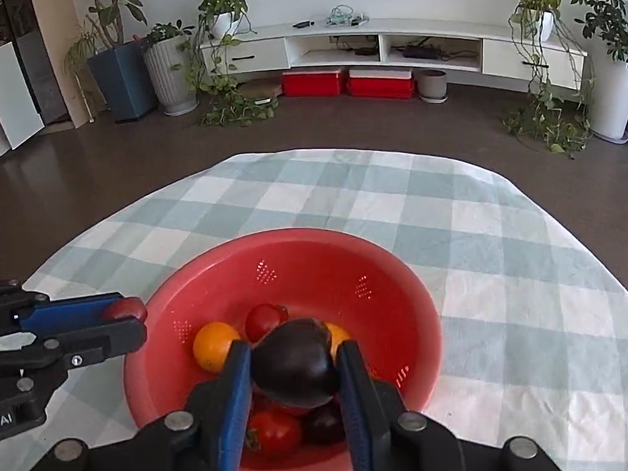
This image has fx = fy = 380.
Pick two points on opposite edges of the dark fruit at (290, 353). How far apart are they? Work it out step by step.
Physical size: about 2.8 cm
Endpoints: (284, 323), (302, 408)
Size in pixels = sqrt((302 - 284)^2 + (408 - 323)^2) = 87 px
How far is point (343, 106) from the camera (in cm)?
185.3
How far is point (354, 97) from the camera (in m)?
1.931
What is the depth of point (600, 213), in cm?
100.3
